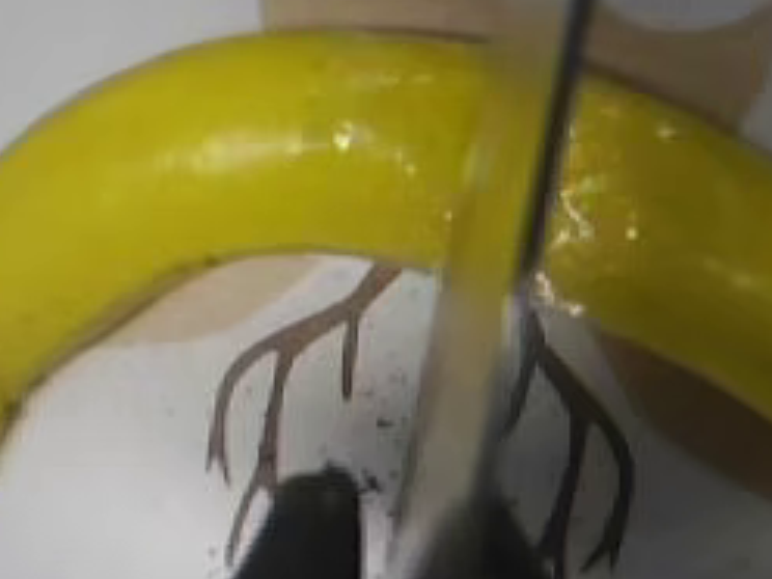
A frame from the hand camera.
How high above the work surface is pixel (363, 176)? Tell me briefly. Its height is 3.4 centimetres.
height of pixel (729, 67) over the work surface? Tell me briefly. Its height is 0.0 centimetres.
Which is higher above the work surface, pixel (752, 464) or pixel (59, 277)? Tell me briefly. Pixel (59, 277) is higher.
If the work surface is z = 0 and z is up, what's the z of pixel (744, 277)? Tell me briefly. It's 3.2 centimetres up.
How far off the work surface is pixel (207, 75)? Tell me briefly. Its height is 3.3 centimetres.
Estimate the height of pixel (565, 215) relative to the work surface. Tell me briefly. Its height is 3.3 centimetres.
